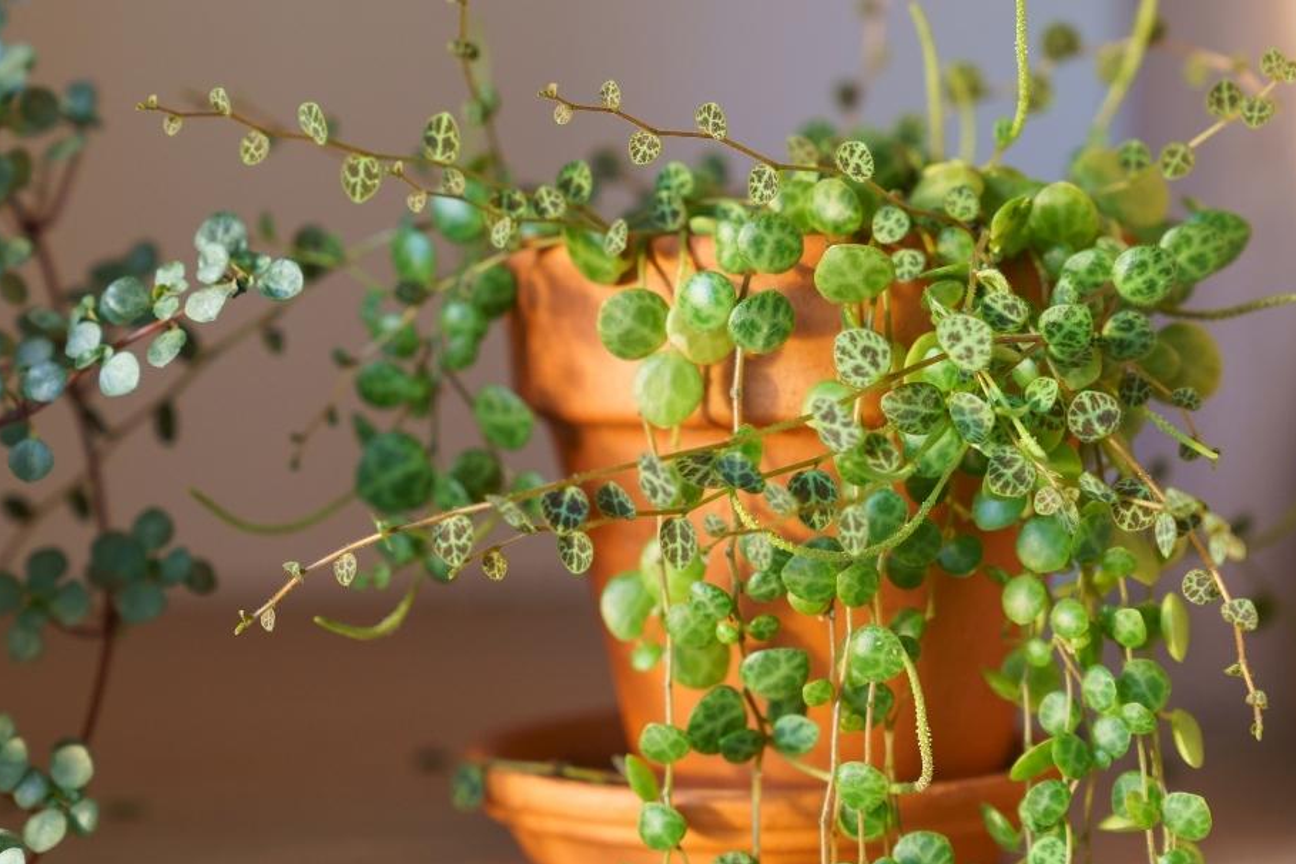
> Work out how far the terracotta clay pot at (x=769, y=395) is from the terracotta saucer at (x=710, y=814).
0.068 meters.
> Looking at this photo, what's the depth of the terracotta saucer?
0.405 meters.
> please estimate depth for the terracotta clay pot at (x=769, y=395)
0.392 meters.
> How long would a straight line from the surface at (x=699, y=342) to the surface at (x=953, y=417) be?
0.046 meters.
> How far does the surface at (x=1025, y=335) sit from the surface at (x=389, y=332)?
0.128 meters.
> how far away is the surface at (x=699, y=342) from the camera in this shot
0.388 meters.
